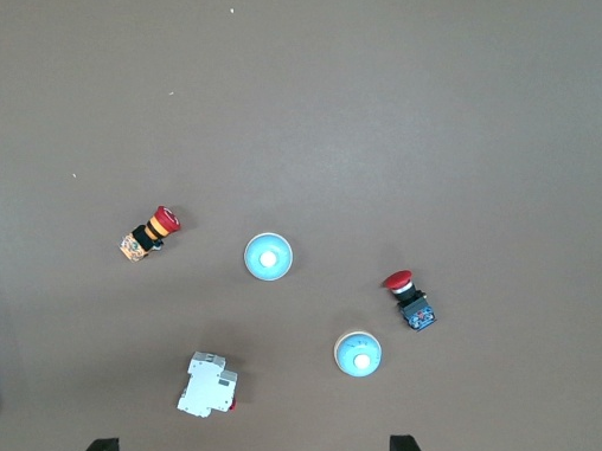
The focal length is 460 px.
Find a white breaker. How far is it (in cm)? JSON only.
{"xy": [207, 387], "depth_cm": 60.9}
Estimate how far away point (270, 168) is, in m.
0.603
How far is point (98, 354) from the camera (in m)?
0.636
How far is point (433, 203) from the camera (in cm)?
61.3
